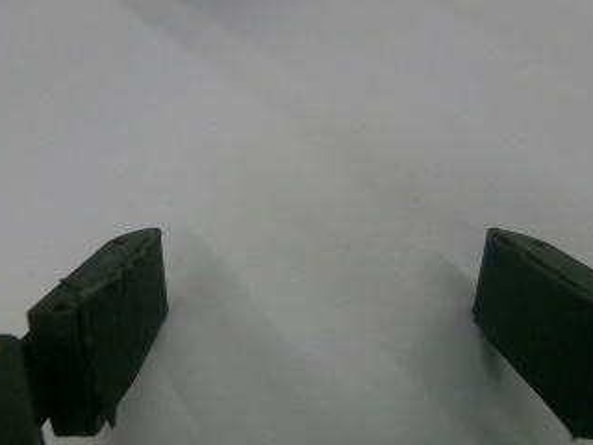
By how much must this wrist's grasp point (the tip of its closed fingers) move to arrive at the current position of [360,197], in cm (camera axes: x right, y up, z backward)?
(1.4, 1.4, -0.9)

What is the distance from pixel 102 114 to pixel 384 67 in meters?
0.100

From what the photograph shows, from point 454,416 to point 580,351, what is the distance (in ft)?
0.139

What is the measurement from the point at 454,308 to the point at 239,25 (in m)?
0.129

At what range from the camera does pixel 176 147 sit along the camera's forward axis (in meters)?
0.129

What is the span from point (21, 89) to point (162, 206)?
75 millimetres

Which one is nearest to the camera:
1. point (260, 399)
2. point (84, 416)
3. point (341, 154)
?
point (84, 416)

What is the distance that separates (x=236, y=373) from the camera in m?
0.100

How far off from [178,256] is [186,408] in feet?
0.130

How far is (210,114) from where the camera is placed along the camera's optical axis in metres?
0.135

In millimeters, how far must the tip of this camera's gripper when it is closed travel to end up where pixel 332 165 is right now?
28

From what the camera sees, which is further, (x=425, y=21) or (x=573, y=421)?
(x=425, y=21)

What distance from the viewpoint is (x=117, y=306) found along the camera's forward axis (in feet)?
0.227

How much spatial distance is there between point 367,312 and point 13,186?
4.49 inches

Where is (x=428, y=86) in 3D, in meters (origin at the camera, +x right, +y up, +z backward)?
(0.046, 0.048, -0.142)

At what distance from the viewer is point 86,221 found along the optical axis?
11.8cm

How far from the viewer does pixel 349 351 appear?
0.103 metres

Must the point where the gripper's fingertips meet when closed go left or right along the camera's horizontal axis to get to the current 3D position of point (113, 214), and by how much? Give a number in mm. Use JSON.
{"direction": "left", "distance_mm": 60}

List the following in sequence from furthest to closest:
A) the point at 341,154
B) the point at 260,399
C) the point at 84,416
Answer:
the point at 341,154, the point at 260,399, the point at 84,416

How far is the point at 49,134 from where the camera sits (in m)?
0.131

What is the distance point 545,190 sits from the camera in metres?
0.124

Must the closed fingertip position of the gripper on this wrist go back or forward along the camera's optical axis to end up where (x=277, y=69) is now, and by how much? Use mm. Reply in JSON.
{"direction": "forward", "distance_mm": 32}

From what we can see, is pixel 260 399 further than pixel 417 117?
No

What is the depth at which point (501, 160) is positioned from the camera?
0.421 ft

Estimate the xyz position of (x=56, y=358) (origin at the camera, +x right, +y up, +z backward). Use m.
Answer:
(-0.037, -0.021, -0.060)

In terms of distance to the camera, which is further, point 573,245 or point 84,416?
point 573,245

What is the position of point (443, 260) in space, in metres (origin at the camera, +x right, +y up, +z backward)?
(0.041, -0.011, -0.113)
